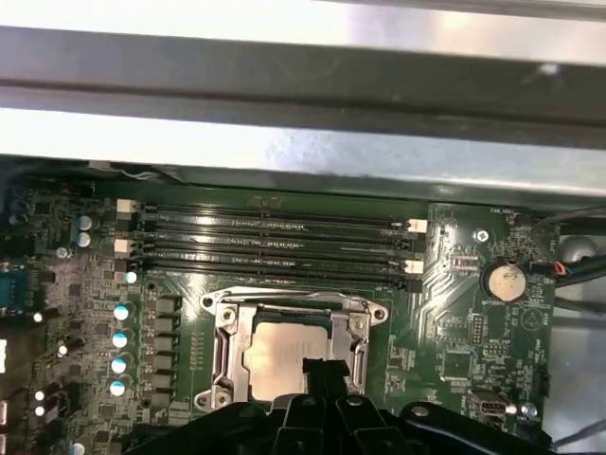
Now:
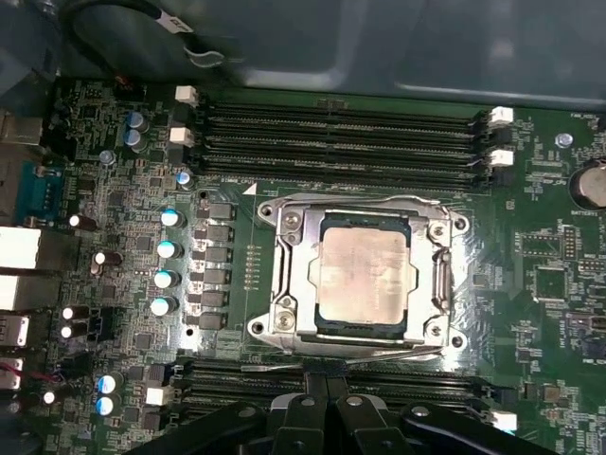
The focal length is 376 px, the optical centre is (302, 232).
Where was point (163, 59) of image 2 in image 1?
[103, 173]
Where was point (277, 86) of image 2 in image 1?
[215, 184]
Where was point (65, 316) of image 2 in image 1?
[38, 398]
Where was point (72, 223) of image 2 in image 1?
[36, 319]
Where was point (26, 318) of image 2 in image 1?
[4, 403]
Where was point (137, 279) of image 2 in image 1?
[99, 359]
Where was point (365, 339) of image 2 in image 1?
hidden
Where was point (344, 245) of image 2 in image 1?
[273, 337]
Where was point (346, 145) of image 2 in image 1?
[278, 241]
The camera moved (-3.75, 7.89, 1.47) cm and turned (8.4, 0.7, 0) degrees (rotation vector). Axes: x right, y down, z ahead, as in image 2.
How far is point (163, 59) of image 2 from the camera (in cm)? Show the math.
Match in image 1: (103, 173)
Lens distortion: small
With the camera's turn undone = (103, 173) rotated by (-8.4, -0.7, 0) degrees = (100, 228)
Parallax in y = 228 - 59 = 169 px
Pixels from centre = 228 - 232 = -4 px
Depth = (focal length × move down - pixels from centre × move ahead) / parallax = (376 × 7.89 - (-4) × 1.47) / 169 = (2966.64 - (-5.88)) / 169 = 2972.52 / 169 = 17.6 cm
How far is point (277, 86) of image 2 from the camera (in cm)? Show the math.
Match in image 1: (215, 184)
Lens distortion: small
With the camera's turn undone = (215, 184) rotated by (-8.4, -0.7, 0) degrees = (211, 239)
Parallax in y = 239 - 86 = 153 px
Pixels from centre = 239 - 232 = 7 px
Depth = (focal length × move down - pixels from centre × move ahead) / parallax = (376 × 7.89 - 7 × 1.47) / 153 = (2966.64 - 10.29) / 153 = 2956.35 / 153 = 19.3 cm
